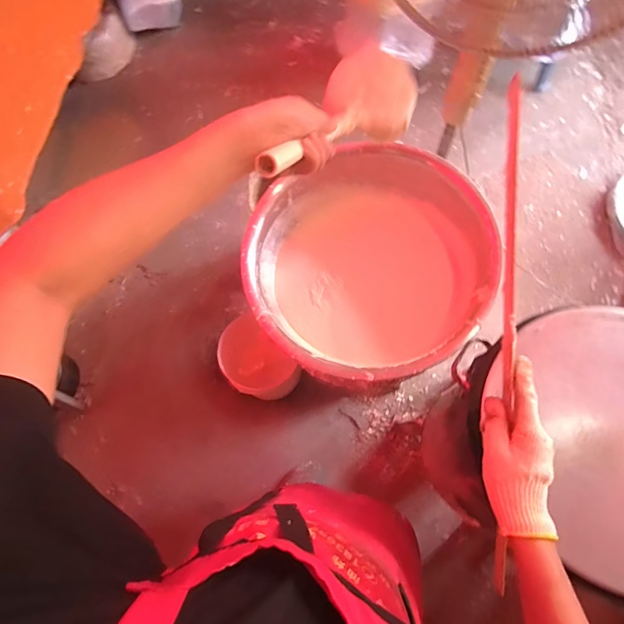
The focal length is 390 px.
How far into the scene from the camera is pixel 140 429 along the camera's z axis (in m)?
1.387

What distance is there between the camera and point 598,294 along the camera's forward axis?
1.437 metres

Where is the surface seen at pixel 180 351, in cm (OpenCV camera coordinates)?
(-48.3, 14.5, 144.7)

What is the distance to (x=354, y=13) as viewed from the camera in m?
1.522

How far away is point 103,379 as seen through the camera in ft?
4.679

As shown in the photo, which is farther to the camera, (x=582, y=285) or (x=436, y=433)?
(x=582, y=285)

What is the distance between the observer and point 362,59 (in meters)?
0.502

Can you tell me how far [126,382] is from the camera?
142.1 cm

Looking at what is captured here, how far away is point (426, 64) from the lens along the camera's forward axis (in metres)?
1.755

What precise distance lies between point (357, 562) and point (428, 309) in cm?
58.7

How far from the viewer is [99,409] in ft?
4.624

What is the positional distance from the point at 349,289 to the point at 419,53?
129.5 cm

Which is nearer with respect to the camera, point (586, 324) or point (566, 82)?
point (586, 324)

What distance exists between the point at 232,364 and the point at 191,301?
0.412 meters

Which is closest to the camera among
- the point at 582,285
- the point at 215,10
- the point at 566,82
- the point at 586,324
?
the point at 586,324

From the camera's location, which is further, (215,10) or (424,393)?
(215,10)

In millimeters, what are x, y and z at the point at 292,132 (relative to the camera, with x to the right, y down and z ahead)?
(-17, -162, 355)

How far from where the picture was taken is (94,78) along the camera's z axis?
1.868m

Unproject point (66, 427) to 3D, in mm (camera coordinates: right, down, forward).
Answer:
(-859, 406, 1381)

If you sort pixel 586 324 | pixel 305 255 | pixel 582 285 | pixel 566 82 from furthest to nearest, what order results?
pixel 566 82
pixel 582 285
pixel 305 255
pixel 586 324

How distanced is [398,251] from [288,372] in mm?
517

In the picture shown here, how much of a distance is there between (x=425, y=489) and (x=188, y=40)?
2.379 metres

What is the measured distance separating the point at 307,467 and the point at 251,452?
0.684 ft
